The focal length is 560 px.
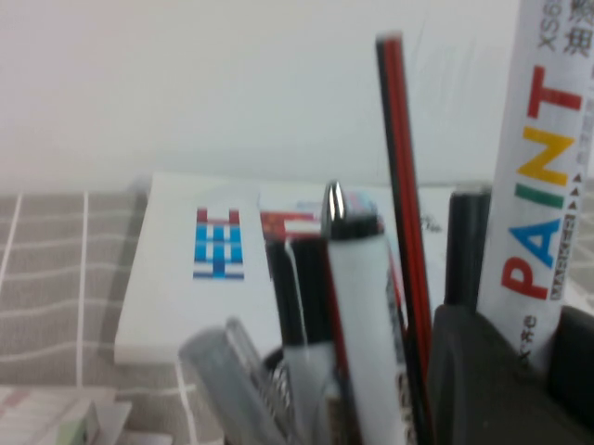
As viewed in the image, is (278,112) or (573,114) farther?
(278,112)

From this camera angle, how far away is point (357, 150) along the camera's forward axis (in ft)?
1.635

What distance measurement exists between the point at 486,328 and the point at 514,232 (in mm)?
20

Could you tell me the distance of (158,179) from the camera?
1.535ft

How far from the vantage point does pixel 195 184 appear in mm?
477

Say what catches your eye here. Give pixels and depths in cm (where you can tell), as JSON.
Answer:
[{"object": "pen", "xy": [540, 185], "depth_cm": 10.3}, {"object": "red pencil", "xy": [399, 185]}]

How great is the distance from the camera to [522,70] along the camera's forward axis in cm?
10.0

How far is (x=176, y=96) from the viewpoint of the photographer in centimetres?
43.9

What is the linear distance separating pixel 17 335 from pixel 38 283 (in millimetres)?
52

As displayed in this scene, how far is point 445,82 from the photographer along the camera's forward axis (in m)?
0.476

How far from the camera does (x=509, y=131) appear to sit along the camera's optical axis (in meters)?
0.105

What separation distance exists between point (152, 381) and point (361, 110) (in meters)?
0.293

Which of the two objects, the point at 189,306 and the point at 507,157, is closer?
the point at 507,157

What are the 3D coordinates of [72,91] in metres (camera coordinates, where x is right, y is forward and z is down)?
(-0.161, 0.419, -0.103)

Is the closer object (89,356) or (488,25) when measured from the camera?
(89,356)

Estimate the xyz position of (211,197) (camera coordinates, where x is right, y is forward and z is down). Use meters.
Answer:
(-0.066, 0.463, -0.027)

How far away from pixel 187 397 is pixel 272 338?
2.30 inches

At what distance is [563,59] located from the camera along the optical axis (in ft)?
0.315
